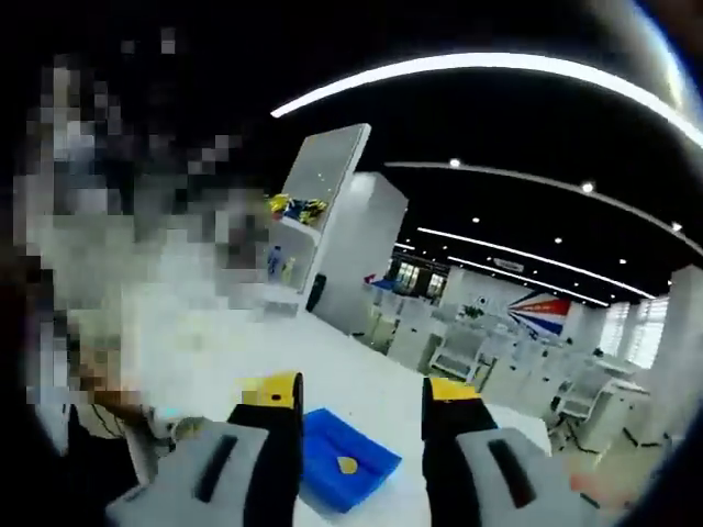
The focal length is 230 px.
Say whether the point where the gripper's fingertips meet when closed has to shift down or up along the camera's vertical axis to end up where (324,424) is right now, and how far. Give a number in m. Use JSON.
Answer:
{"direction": "down", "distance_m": 0.327}

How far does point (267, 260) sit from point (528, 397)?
2.68m

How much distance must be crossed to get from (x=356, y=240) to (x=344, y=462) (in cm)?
279.4

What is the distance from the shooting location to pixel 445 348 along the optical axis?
2238 millimetres

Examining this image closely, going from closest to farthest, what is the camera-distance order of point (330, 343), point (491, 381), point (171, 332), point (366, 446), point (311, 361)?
point (366, 446), point (171, 332), point (311, 361), point (330, 343), point (491, 381)

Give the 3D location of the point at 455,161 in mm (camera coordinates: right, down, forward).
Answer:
(1114, -1251, 2486)

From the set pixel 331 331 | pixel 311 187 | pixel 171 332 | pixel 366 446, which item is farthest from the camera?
pixel 311 187

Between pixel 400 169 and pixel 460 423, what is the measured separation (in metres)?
3.89

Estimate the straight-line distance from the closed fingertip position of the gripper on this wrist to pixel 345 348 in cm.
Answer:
108.0

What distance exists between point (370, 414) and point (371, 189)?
2872 mm

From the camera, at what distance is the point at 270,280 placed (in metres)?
1.42

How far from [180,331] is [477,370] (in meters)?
2.52

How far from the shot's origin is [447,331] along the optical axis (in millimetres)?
2265

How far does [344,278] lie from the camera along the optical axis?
3.01 m

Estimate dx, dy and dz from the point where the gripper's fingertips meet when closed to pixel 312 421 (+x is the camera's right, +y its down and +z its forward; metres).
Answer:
(-0.131, 0.308, 0.310)

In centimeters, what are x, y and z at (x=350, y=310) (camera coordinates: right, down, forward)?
(-18.1, 63.3, 314.3)

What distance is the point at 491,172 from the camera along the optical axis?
2335 millimetres

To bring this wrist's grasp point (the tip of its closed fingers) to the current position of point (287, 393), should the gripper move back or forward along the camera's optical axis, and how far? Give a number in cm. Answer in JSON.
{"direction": "back", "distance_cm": 5.1}

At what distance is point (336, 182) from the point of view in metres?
1.40

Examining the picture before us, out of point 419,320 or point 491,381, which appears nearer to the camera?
point 491,381

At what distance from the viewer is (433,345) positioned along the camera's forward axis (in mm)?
2377

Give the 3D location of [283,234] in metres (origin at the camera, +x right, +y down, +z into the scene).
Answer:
(-0.542, -0.202, 1.496)

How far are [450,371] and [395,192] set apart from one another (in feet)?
9.05

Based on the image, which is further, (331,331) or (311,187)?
(311,187)

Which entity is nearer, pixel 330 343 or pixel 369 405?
pixel 369 405

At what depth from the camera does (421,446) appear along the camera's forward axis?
0.48 metres

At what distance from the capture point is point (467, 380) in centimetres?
197.7
